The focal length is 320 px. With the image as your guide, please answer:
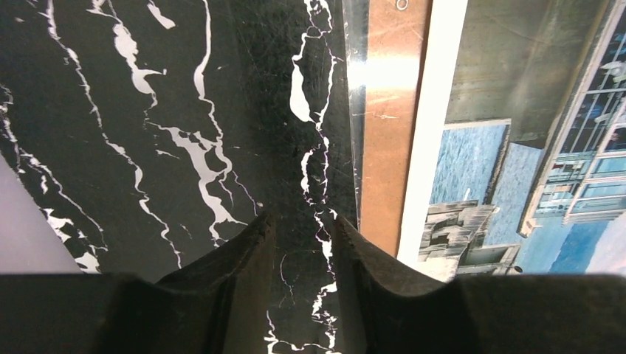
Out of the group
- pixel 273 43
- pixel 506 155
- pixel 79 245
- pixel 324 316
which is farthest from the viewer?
pixel 324 316

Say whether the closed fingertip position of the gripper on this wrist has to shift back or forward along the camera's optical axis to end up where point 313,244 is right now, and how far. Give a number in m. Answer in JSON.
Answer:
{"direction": "forward", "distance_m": 0.050}

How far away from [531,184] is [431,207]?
0.181 ft

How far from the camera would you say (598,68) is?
0.14 m

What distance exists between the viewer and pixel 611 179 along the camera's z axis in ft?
0.57

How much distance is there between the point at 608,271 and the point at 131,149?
31.4 cm

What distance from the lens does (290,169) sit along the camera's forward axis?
168mm

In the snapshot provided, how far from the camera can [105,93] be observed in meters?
0.14

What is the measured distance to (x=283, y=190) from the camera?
0.575 ft

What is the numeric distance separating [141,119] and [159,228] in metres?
0.07

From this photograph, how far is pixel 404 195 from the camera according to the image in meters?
0.18

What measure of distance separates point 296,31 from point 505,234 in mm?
172

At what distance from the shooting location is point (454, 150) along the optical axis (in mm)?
161

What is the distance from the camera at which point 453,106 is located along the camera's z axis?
0.15 m

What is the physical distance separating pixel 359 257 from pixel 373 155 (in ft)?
0.27

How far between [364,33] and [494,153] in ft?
0.30

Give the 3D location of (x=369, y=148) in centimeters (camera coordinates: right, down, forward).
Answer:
(3.1, -1.6, 16.0)

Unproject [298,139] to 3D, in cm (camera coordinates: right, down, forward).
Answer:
(-0.4, -2.0, 15.8)

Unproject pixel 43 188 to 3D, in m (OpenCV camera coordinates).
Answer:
(-0.140, 0.004, 0.167)

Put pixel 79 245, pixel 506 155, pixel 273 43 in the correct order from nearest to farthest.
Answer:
pixel 273 43 → pixel 506 155 → pixel 79 245

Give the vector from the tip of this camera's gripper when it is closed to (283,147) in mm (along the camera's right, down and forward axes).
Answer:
(-10, -34, 10)

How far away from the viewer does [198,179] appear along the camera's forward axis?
168 mm

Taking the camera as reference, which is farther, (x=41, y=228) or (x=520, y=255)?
(x=520, y=255)

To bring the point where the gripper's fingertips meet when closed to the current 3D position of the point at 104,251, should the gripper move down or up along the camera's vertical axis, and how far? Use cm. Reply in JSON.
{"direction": "down", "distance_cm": 2.6}

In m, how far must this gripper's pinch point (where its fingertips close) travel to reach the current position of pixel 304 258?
0.07

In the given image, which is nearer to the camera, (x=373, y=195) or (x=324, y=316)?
(x=373, y=195)
